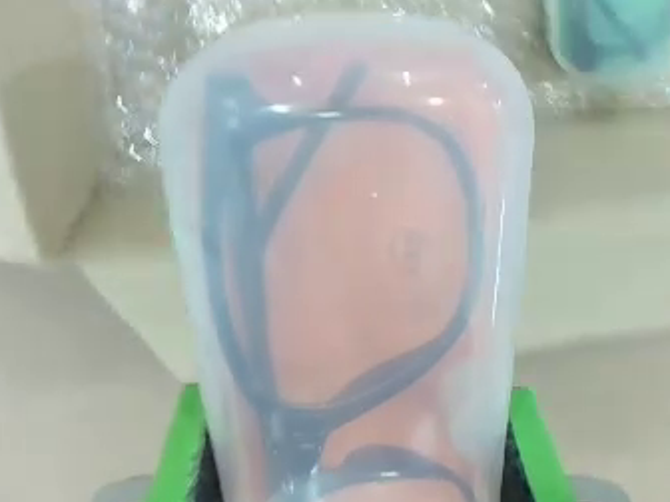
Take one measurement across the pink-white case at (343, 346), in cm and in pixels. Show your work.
Real size ≈ 5.3 cm
Edge pixels: (200, 346), (511, 346)
Apparent size = 511 − 200 = 311 px
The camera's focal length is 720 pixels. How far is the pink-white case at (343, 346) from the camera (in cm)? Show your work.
Depth = focal length × real size ÷ apparent size = 720 × 5.3 ÷ 311 = 12.3 cm
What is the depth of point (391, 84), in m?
0.104
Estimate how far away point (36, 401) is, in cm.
36.5
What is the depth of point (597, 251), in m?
0.258
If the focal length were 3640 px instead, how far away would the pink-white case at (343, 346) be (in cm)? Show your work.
Depth = focal length × real size ÷ apparent size = 3640 × 5.3 ÷ 311 = 62.0 cm
